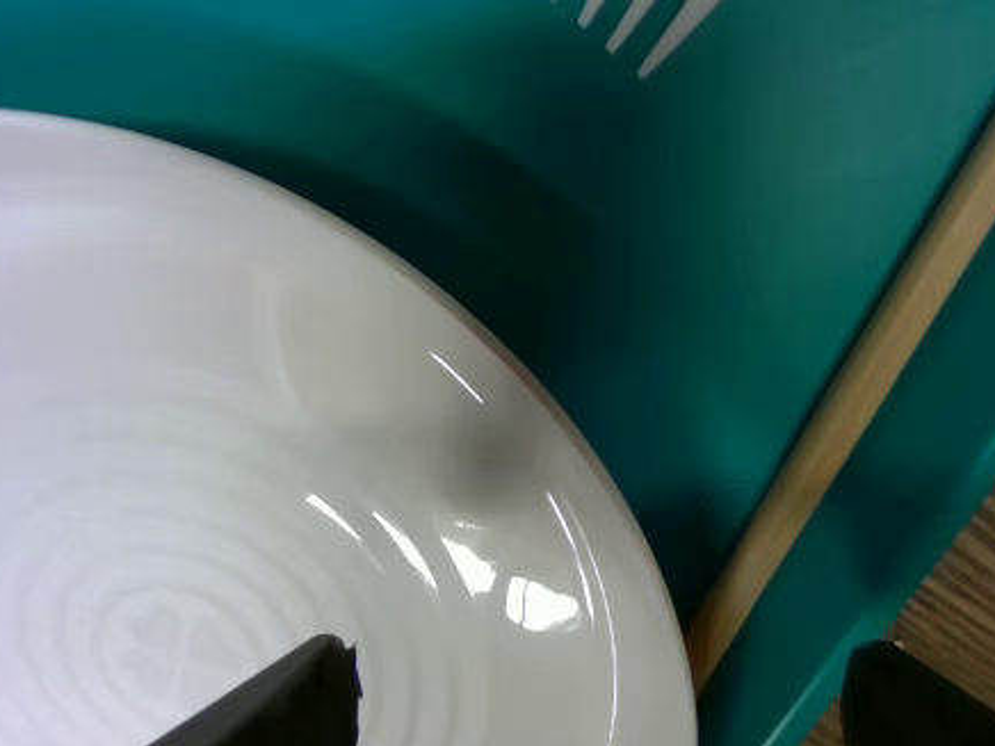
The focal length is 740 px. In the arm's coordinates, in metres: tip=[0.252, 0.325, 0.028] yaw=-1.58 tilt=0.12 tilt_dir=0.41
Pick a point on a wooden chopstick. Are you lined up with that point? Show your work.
Wooden chopstick: pixel (902, 343)
Going straight down, the gripper lands at: (607, 556)
Offset right in the image ≈ 0.043 m
Offset up in the image ≈ 0.038 m
Image right, in the arm's axes = (cos(yaw), sin(yaw)) = (cos(-1.58), sin(-1.58)) = (-0.009, -1.000)
Image up, in the arm's axes = (-sin(yaw), cos(yaw)) = (1.000, -0.009)
Move = offset right · image right + offset up · image up = 0.043 · (-0.009, -1.000) + 0.038 · (1.000, -0.009) = (0.038, -0.043) m
Target = tip + move = (0.252, 0.325) + (0.038, -0.043) = (0.290, 0.282) m
Length of the move = √(0.038² + (-0.043)²) = 0.057 m
Lined up (within 0.02 m)? 0.057 ≥ 0.02, so no
